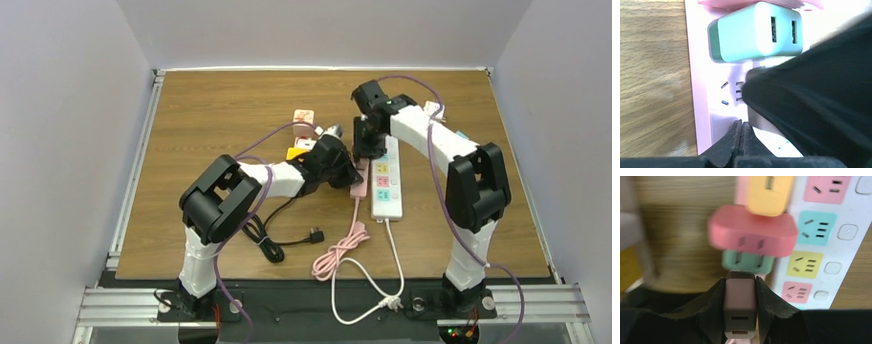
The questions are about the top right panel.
<question>In this picture, how far from the camera is the pink power strip near (x=699, y=83)?
Options: 0.13 m | 0.07 m</question>
<answer>0.13 m</answer>
<question>how wide is the green-and-white plug near (x=757, y=32), more than 0.059 m?
Options: No | Yes</question>
<answer>No</answer>
<question>How long is the green-and-white plug near (x=757, y=32)?
Options: 0.12 m | 0.06 m</question>
<answer>0.06 m</answer>
<question>Using depth, how far is the pink power strip near (x=699, y=83) from the green-and-white plug near (x=757, y=32)?
Options: 0.03 m | 0.06 m | 0.11 m | 0.21 m</question>
<answer>0.06 m</answer>
<question>Which of the two, the empty socket near (x=731, y=90) or the green-and-white plug near (x=757, y=32), is further from the camera?
Options: the green-and-white plug | the empty socket</question>
<answer>the empty socket</answer>
